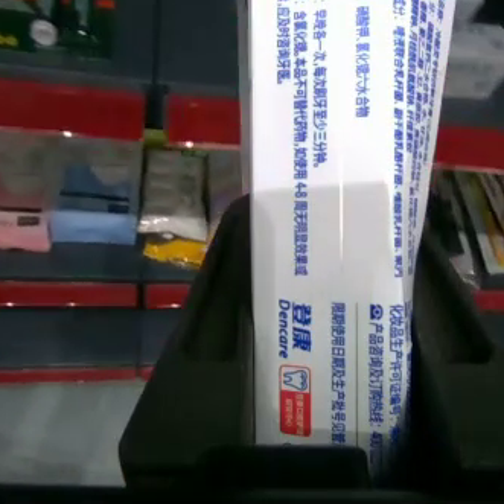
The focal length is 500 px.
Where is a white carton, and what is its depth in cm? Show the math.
Pixel: (483, 60)
Edges: (481, 25), (481, 98)
Size in the image = 98 - 25 = 73 px
True size ≈ 6.3 cm
Depth = focal length × true size / size in the image = 500 × 6.3 / 73 = 43.2 cm
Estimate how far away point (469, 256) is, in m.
0.844
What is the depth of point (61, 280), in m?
0.704
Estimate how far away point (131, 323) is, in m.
1.072
